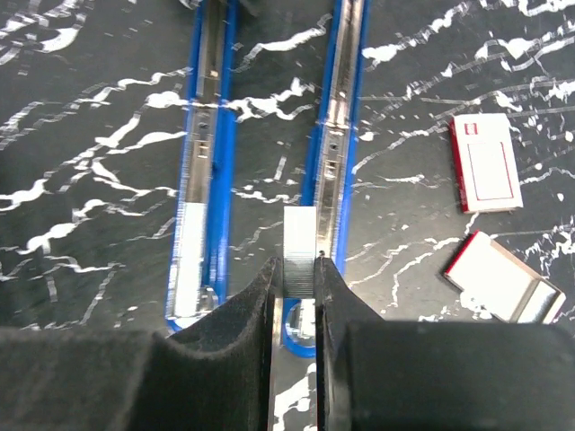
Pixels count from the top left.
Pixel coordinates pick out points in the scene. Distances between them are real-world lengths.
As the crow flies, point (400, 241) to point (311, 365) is 10.1cm.
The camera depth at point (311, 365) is 24.5cm.
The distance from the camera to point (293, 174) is 27.1cm.
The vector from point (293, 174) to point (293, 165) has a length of 0.7cm.
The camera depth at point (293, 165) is 27.2cm.
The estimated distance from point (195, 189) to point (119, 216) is 6.3cm.
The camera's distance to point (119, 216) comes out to 26.7cm.
